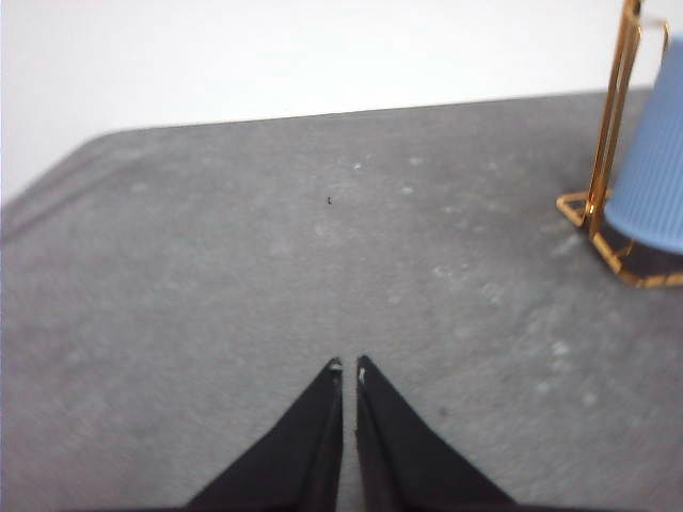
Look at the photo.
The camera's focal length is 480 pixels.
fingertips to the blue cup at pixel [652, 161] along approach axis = 17.9 cm
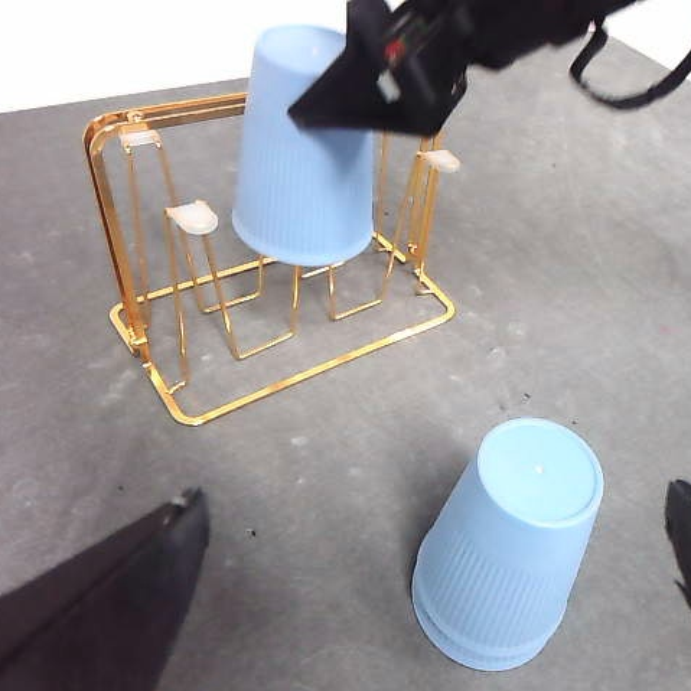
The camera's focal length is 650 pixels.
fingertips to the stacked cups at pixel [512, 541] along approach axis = 12.8 cm
